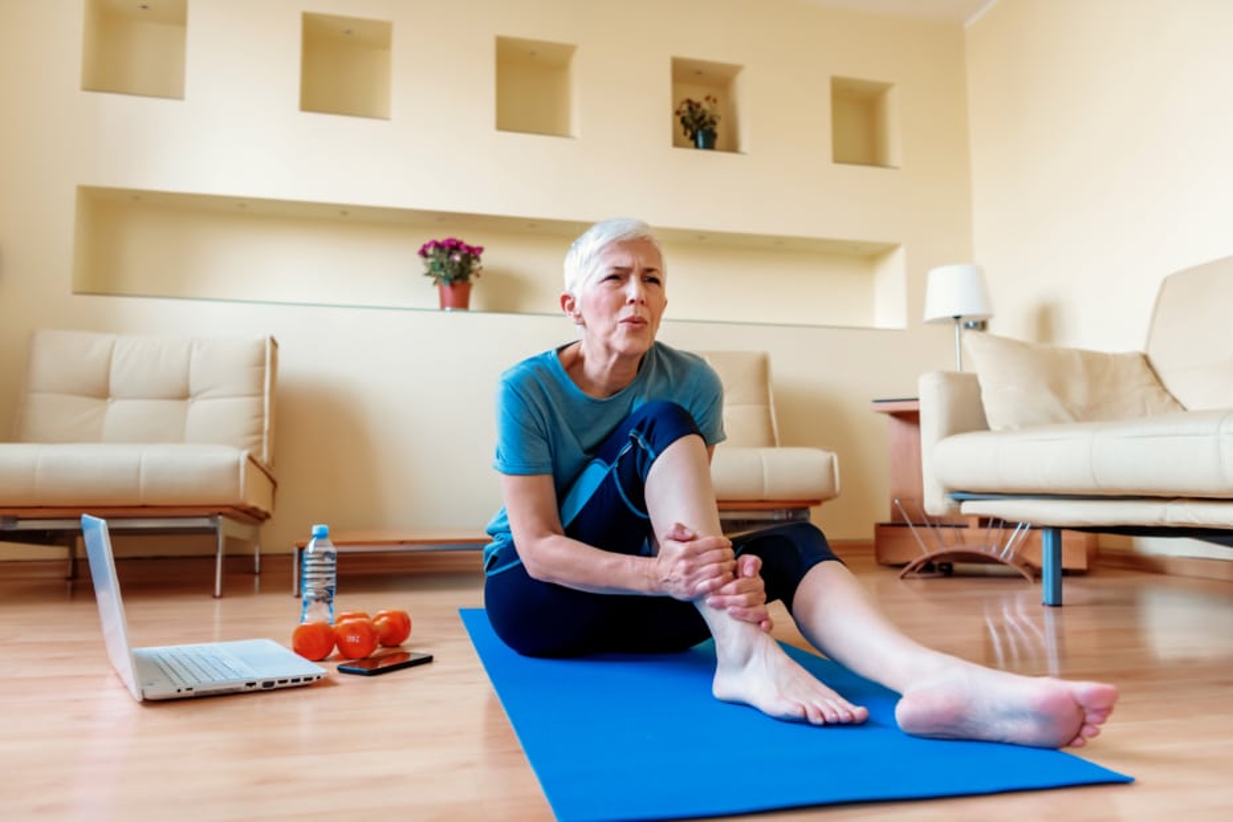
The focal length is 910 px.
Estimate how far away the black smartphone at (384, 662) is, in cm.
174.5
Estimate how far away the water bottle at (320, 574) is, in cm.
260.4
